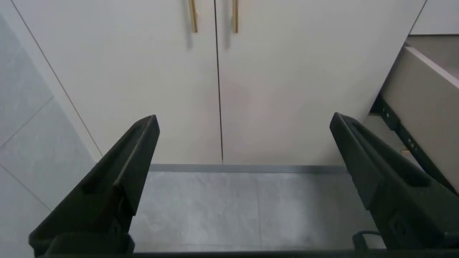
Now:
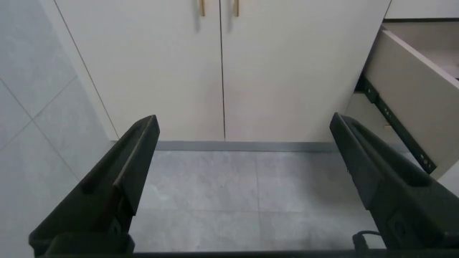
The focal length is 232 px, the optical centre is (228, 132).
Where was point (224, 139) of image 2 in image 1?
[221, 162]
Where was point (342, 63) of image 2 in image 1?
[357, 83]
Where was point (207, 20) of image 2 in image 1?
[200, 35]
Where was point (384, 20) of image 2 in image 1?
[409, 35]
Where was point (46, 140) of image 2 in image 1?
[11, 177]
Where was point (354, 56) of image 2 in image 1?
[371, 75]
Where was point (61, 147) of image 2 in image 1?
[32, 182]
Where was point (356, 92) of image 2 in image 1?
[372, 113]
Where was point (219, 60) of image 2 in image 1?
[215, 80]
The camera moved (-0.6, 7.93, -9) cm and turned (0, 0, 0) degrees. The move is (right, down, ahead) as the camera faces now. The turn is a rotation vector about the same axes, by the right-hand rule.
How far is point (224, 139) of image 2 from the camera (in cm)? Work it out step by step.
In image 1: (221, 162)
Lens distortion: small
With the camera's turn undone = (221, 162) rotated by (0, 0, 0) degrees = (221, 162)
Shift in y = 162 − 139 = 23 px
Pixels from centre = 162 − 132 = 30 px
Depth = (focal length × move down − pixels from centre × move ahead) ÷ shift = (232 × 7.93 − 30 × (-9)) ÷ 23 = (1839.76 − (-270)) ÷ 23 = 2109.76 ÷ 23 = 91.7 cm
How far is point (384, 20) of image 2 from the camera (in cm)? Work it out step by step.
In image 1: (409, 35)
Lens distortion: too large to triangulate
Depth by eye ≈ 61.2 cm
